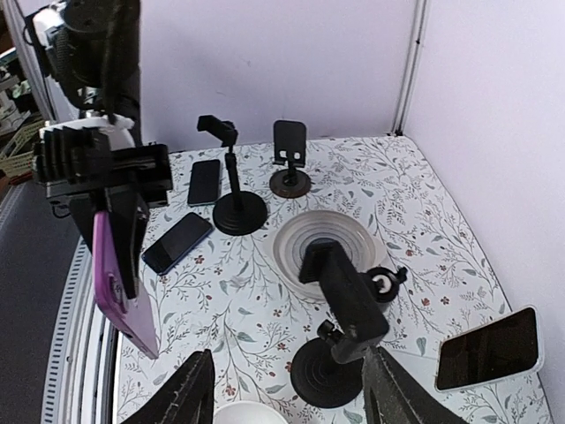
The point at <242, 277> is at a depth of 20.2 inches.
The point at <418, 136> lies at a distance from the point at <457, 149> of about 7.1 inches.
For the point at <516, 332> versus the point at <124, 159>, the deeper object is the point at <516, 332>.
